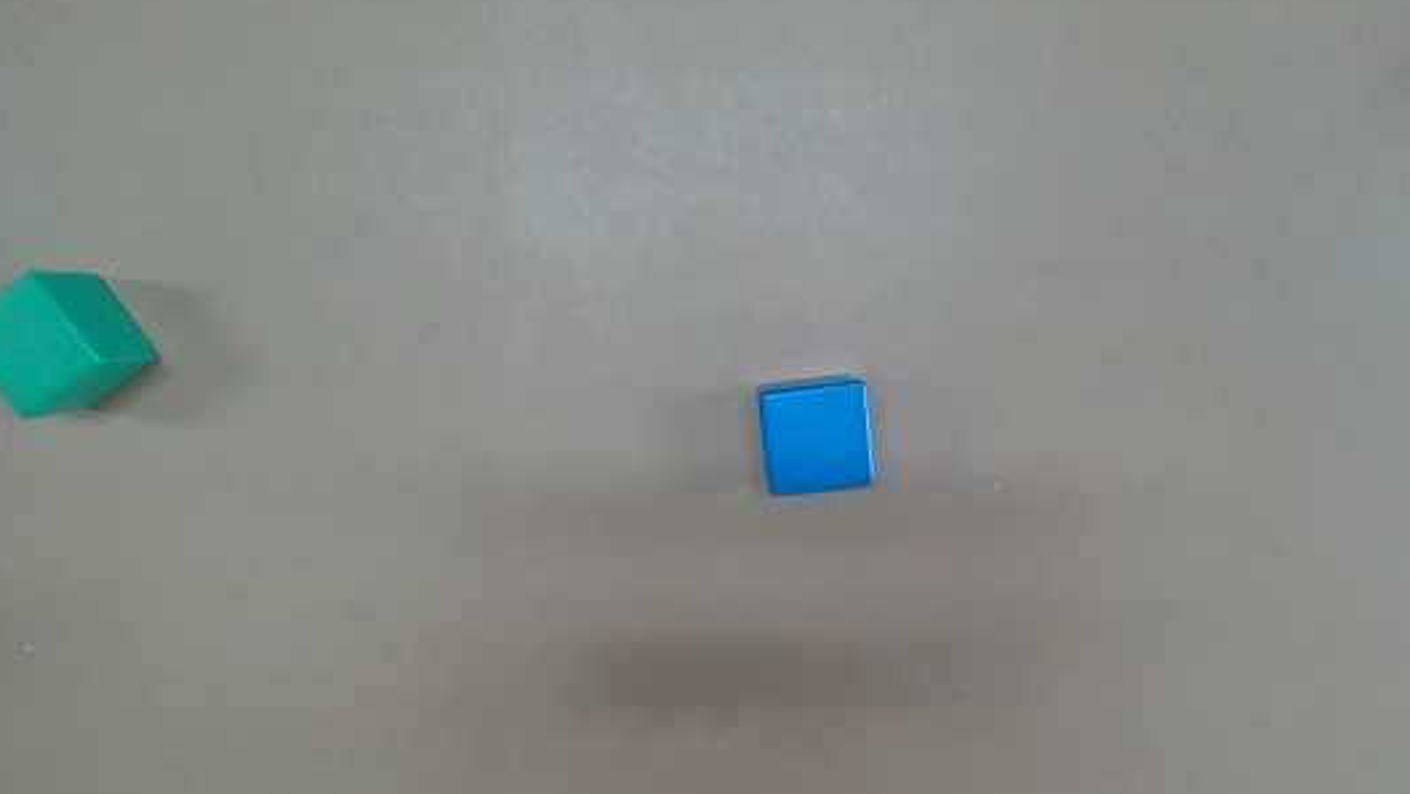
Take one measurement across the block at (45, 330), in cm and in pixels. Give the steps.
True size ~ 6.3 cm
Edge pixels: (11, 285), (100, 401)
Size in the image = sqrt((100 - 11)**2 + (401 - 285)**2) = 146 px
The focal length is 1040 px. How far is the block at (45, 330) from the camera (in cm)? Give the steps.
Distance from the camera = focal length * true size / size in the image = 1040 * 6.3 / 146 = 44.9 cm
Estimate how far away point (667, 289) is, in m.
0.51
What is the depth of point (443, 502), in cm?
53.2
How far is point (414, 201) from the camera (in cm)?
49.8
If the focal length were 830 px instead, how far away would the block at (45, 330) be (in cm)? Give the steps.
Distance from the camera = focal length * true size / size in the image = 830 * 6.3 / 146 = 35.8 cm
